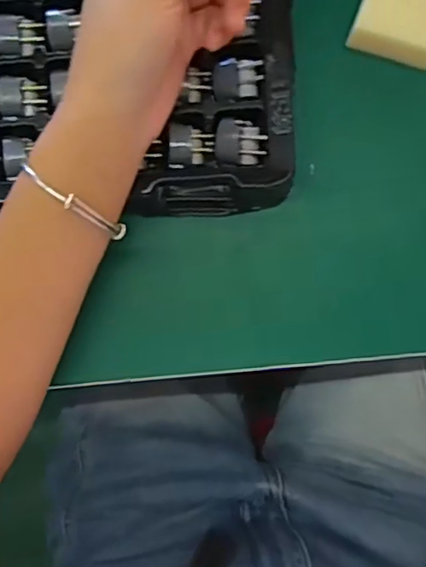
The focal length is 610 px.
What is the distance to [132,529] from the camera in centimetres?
48.6

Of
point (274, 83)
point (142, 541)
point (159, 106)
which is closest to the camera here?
point (159, 106)

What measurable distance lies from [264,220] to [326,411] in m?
0.218

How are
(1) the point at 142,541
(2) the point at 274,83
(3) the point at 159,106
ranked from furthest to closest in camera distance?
(1) the point at 142,541 → (2) the point at 274,83 → (3) the point at 159,106

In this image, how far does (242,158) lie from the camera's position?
35.8cm

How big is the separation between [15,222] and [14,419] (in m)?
0.115

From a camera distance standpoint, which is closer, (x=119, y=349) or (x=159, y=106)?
(x=159, y=106)

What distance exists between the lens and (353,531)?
1.577ft

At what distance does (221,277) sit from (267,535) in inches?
8.17

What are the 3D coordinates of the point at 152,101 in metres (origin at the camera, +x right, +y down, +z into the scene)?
(-0.031, -0.090, 0.303)

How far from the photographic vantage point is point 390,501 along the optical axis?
0.498 m

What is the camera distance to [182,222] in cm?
36.9

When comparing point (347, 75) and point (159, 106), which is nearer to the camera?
point (159, 106)

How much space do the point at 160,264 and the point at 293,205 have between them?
89 mm

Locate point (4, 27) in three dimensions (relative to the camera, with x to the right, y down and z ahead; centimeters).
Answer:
(-12.7, -15.4, 36.0)

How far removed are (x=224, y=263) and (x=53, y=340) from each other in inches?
4.58

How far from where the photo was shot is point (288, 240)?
38.6 centimetres

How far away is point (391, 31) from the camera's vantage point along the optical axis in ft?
1.188

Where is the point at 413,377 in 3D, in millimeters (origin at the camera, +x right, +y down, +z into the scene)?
(160, 77, 514)

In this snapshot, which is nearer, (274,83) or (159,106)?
(159,106)

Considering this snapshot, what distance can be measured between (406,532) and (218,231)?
0.970 ft

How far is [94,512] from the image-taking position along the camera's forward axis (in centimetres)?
49.7

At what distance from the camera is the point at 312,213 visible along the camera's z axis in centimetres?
38.5
